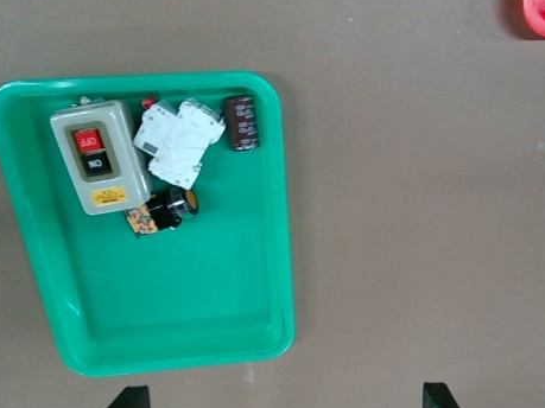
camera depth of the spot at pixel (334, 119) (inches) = 18.8
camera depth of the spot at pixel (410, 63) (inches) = 18.1
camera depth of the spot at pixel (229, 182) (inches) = 19.5
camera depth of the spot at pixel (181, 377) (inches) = 23.2
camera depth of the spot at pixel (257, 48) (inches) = 17.7
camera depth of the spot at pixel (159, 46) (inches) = 17.6
